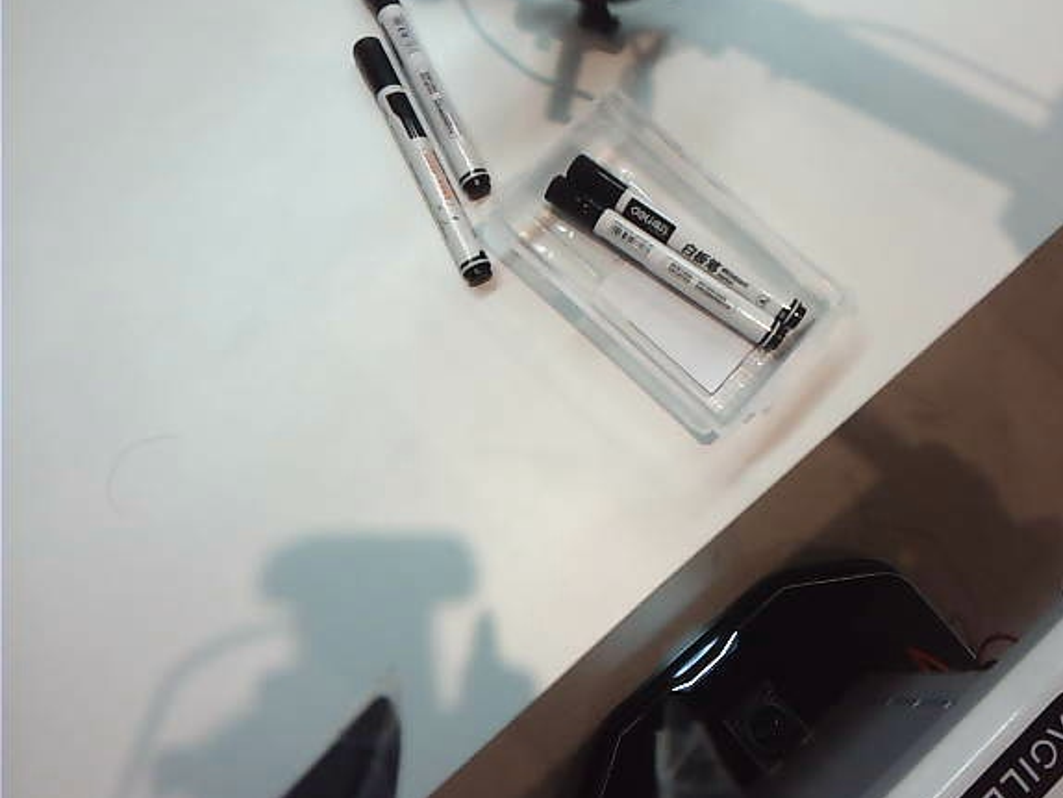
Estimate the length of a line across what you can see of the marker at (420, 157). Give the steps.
Actual size ≈ 14.6 cm
Endpoints: (363, 40), (482, 282)
Size in pixels = √((482 - 363)² + (282 - 40)²) = 270 px
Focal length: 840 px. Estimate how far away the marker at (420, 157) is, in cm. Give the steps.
Depth = focal length · actual size / size in pixels = 840 · 14.6 / 270 = 45.4 cm
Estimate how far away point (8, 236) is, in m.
0.419
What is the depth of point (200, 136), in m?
0.440
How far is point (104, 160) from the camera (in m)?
0.433
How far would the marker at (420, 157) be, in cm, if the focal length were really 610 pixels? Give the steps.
Depth = focal length · actual size / size in pixels = 610 · 14.6 / 270 = 33.0 cm
